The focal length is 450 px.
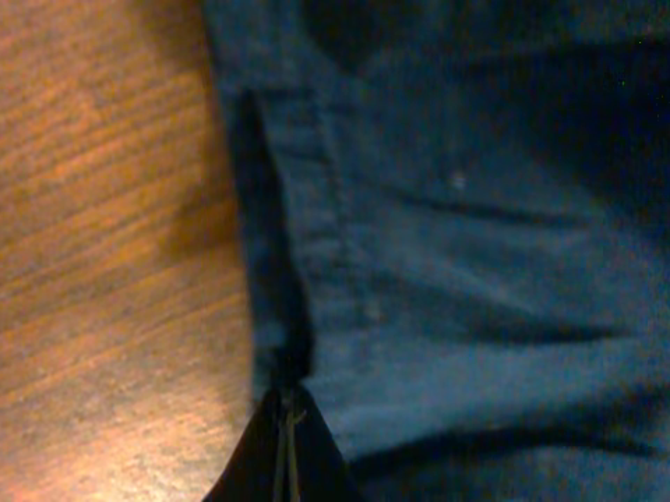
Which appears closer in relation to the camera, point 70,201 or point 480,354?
point 70,201

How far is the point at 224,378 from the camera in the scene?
112 mm

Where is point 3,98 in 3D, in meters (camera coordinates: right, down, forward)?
(-0.074, -0.034, 0.093)

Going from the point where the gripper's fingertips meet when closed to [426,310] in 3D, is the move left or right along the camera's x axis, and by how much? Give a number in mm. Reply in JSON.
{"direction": "right", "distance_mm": 33}

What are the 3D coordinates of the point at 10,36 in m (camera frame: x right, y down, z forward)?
(-0.071, -0.047, 0.092)

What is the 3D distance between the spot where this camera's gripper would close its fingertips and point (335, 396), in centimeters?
2.3

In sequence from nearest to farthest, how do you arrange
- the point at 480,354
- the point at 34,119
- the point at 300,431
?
the point at 300,431
the point at 34,119
the point at 480,354

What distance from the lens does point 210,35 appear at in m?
0.10

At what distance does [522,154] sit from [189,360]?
95mm

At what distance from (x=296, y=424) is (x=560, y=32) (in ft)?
0.34

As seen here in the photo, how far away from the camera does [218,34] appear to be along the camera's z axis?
0.320 ft

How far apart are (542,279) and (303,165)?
68mm

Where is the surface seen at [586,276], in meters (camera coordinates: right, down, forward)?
(0.064, 0.007, 0.122)

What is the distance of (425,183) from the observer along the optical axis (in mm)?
109

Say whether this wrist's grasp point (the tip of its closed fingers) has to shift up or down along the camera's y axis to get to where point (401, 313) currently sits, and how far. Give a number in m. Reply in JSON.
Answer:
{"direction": "up", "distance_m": 0.019}

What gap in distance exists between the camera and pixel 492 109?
0.11 metres

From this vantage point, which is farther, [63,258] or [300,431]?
[63,258]

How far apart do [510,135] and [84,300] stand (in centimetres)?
10.8

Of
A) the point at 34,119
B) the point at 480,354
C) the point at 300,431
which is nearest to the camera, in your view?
the point at 300,431

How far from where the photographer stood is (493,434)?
0.415 ft

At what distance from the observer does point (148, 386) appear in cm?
10.9

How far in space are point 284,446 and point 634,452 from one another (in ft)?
0.38

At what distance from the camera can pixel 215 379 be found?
11.2 cm

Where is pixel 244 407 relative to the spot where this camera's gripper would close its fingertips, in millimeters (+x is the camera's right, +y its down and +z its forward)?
(-13, 6, 19)

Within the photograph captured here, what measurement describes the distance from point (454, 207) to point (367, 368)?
4.5 centimetres

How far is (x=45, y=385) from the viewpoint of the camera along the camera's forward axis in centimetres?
10.4

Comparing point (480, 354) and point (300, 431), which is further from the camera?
point (480, 354)
